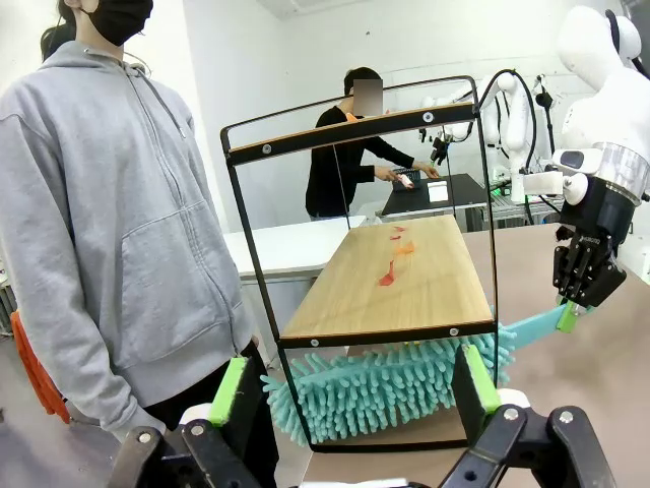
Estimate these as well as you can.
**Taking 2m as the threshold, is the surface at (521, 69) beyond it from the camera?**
Yep.

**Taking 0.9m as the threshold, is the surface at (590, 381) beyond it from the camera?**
Nope.

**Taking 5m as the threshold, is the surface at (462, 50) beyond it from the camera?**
Nope.

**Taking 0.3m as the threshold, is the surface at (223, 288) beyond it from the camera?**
Yep.

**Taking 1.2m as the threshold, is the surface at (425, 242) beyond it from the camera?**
Nope.

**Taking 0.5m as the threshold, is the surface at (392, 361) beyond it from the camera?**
Nope.

